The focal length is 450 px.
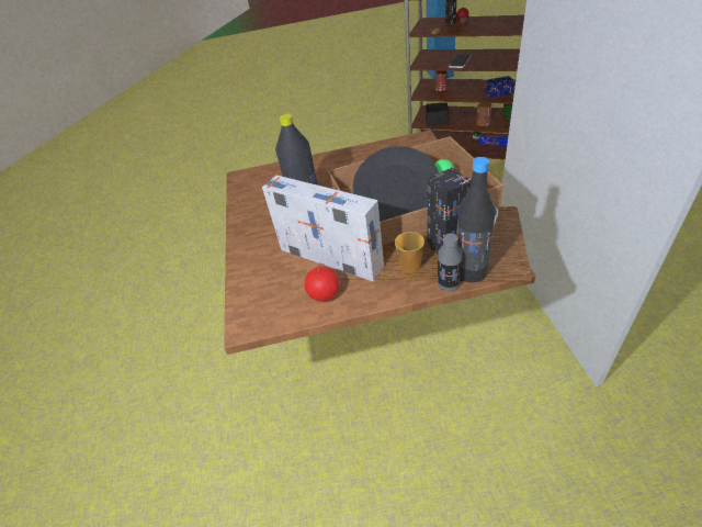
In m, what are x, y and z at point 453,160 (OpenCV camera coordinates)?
(0.322, -0.322, 1.405)

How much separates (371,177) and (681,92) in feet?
2.363

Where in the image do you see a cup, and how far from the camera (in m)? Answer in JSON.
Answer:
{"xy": [409, 257], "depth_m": 1.041}

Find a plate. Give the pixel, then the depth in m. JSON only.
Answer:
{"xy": [395, 180], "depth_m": 1.259}

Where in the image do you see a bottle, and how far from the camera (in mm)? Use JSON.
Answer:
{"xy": [450, 264], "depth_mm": 969}

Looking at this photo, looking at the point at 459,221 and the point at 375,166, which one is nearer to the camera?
the point at 459,221

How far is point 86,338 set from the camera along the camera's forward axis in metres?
1.894

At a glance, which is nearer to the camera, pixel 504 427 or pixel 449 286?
pixel 449 286

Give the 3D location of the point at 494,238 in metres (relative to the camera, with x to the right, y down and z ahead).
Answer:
(0.365, -0.063, 1.141)

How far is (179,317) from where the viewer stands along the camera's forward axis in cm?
191.6

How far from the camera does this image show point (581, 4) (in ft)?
3.723

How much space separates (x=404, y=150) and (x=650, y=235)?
2.146 ft

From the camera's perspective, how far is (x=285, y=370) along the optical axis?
1.659 meters

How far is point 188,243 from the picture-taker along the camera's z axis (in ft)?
7.495

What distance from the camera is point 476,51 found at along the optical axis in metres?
2.383

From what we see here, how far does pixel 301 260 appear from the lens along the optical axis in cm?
117.2

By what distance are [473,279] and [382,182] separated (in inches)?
15.76

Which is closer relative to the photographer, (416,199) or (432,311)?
(416,199)

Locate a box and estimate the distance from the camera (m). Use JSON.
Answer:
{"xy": [444, 204], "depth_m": 0.993}

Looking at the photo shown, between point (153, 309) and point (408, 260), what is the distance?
1.383 metres

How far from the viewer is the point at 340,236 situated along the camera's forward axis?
103.4 centimetres
